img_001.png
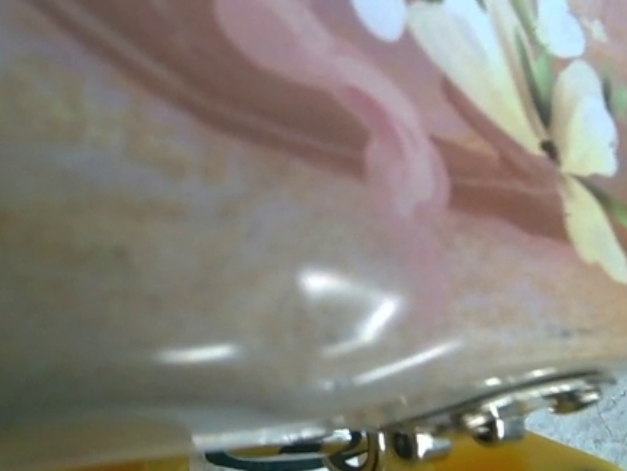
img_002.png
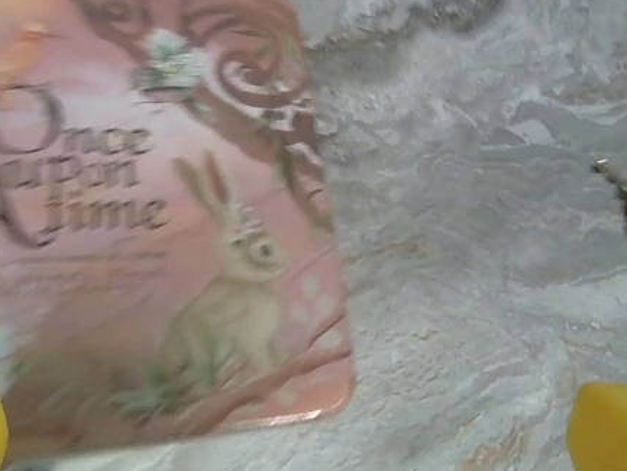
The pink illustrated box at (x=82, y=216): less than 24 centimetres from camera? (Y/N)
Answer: Y.
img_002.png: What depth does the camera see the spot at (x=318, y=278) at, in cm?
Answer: 20.5
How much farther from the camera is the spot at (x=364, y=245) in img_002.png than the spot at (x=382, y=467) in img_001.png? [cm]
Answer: 24.3
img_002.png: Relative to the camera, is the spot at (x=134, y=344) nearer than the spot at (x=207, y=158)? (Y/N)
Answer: Y.
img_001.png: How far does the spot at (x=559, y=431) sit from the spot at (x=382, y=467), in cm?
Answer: 12.8
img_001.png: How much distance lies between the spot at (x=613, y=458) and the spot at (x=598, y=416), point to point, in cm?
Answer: 1.3
